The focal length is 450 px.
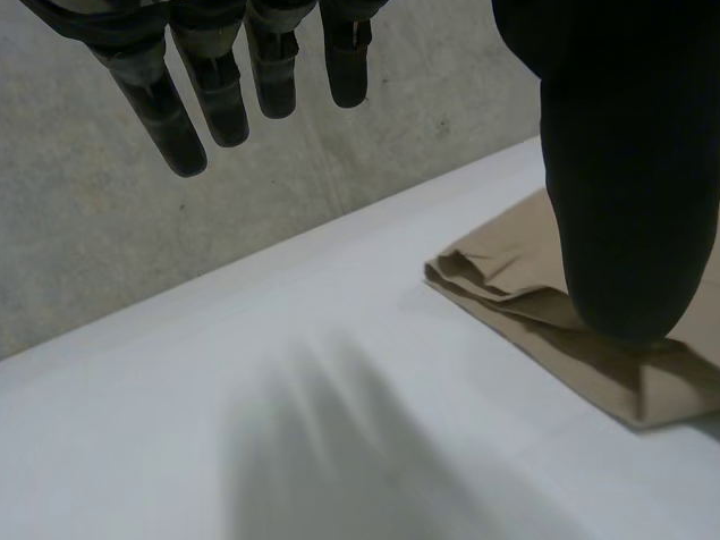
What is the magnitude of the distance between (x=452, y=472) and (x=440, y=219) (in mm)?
354

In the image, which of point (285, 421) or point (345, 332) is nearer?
point (285, 421)

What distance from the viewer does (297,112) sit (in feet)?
2.107

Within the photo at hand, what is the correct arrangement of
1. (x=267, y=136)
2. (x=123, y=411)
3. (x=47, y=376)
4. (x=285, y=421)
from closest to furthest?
(x=285, y=421) < (x=123, y=411) < (x=47, y=376) < (x=267, y=136)

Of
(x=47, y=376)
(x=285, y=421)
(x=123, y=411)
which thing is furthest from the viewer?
(x=47, y=376)

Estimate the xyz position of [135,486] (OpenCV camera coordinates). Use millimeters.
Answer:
(-120, 116, 236)

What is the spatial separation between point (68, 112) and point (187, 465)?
1.671ft

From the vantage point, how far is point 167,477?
0.769 feet

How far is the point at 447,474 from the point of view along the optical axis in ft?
0.637

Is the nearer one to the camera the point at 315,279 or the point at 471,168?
the point at 315,279

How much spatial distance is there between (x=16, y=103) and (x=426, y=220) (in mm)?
509

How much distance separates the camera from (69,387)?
0.403m

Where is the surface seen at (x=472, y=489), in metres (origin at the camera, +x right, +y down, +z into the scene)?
(0.047, 0.093, 0.186)

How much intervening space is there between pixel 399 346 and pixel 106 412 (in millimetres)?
227

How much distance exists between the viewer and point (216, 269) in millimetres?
651

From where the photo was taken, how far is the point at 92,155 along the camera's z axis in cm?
56.8

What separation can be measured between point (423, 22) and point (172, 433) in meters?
0.660

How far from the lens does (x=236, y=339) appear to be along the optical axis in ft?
1.245

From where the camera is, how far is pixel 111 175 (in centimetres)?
58.1

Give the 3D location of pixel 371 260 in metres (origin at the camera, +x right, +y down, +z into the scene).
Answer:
(0.012, -0.010, 0.461)

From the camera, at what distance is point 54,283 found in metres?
0.585

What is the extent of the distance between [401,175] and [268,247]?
9.57 inches

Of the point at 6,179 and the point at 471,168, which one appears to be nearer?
the point at 6,179
